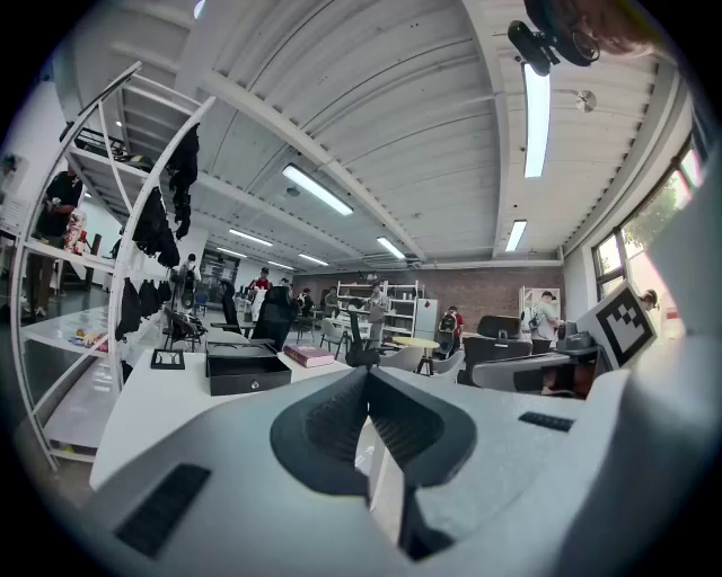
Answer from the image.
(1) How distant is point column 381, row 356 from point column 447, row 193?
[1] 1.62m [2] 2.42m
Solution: [2] 2.42m
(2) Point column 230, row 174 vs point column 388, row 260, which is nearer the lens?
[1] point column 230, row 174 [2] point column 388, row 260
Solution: [1] point column 230, row 174
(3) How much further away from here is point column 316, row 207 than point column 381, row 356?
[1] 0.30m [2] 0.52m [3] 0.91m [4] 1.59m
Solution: [4] 1.59m
